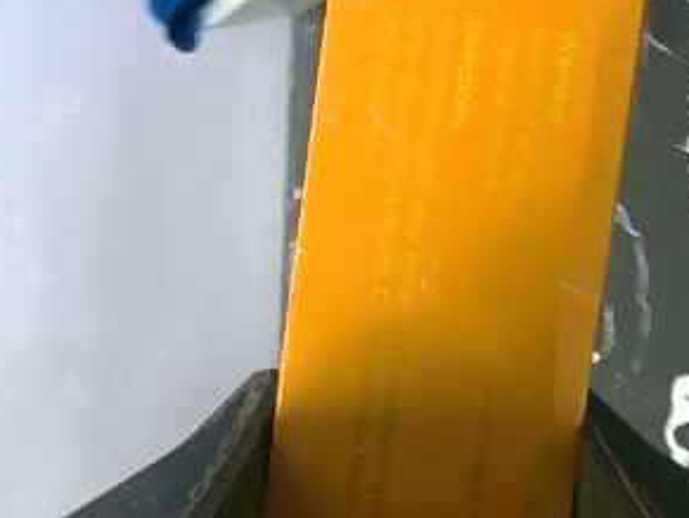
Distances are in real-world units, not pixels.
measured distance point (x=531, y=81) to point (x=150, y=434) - 31.4 inches
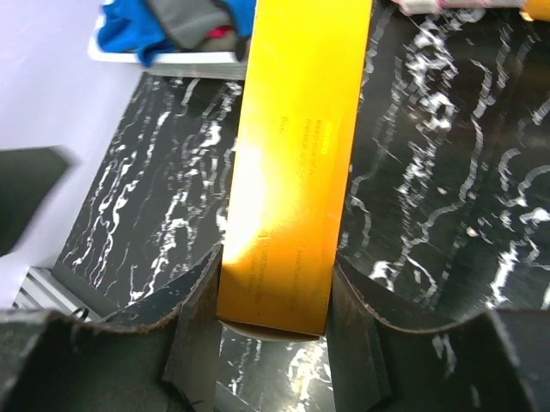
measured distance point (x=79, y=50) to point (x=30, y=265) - 16.1 inches
